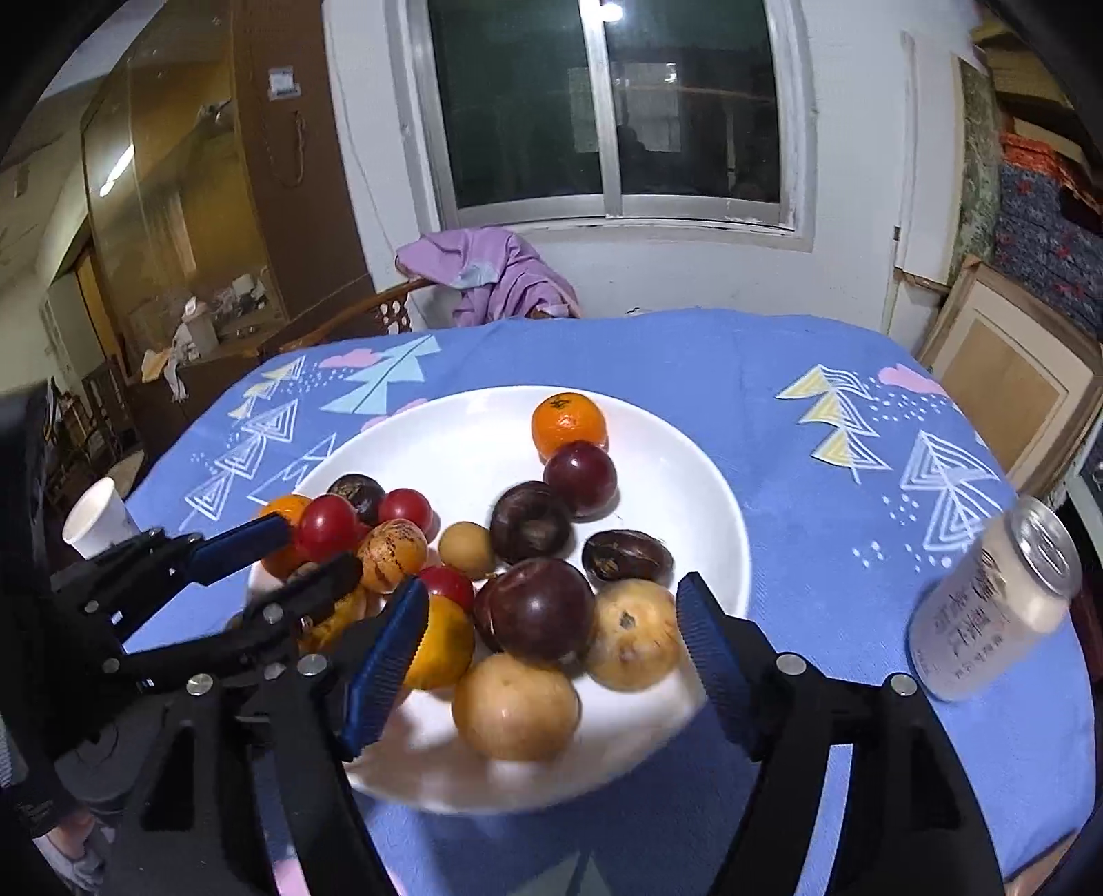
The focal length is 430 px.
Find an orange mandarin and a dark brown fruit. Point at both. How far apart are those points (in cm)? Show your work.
Orange mandarin: at (569, 422), depth ≈ 24.4 cm
Dark brown fruit: at (531, 522), depth ≈ 18.3 cm
Offset in the image plane ≈ 5.3 cm
Depth offset = 24.4 - 18.3 = 6.1 cm
Straight-line distance = √(offset in the image plane² + depth offset²) = √(5.3² + 6.1²) = 8.1 cm
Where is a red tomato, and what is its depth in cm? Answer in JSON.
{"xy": [326, 519], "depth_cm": 16.6}
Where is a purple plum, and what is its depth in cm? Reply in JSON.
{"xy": [581, 477], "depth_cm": 21.4}
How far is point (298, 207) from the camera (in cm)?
84.9
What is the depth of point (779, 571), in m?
0.20
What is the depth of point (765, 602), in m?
0.19
